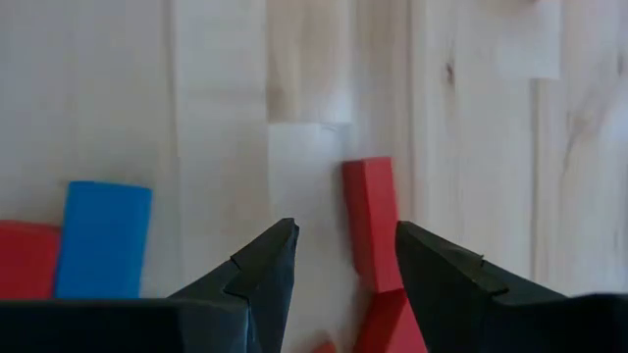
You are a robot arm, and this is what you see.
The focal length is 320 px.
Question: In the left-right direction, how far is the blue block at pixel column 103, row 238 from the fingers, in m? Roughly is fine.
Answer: left by 0.10

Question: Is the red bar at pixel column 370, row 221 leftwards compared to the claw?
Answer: No

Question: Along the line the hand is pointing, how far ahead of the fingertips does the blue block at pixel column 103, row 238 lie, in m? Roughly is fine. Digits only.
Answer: 0.02

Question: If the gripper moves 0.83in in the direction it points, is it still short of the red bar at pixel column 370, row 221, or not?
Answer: Yes

